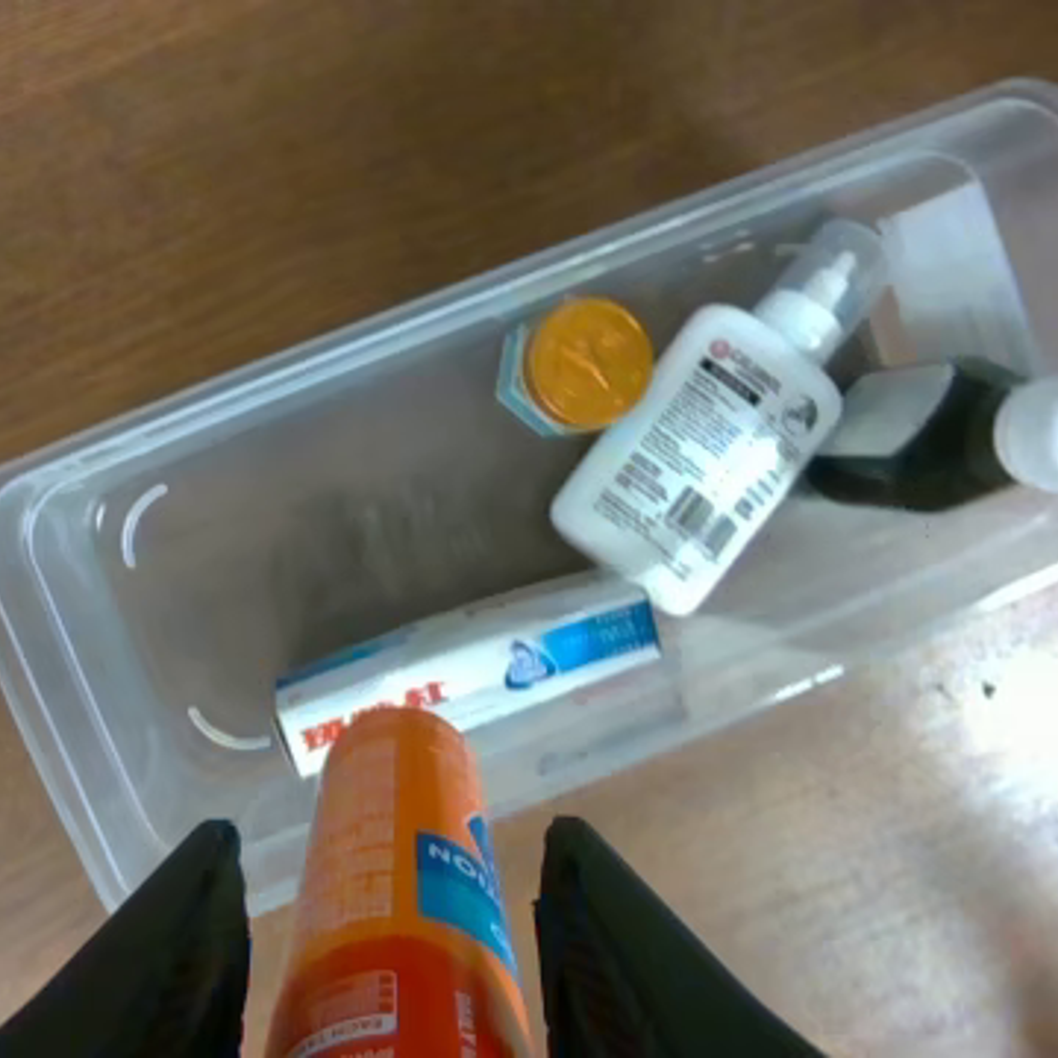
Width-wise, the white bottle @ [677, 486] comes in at 6.0 centimeters.
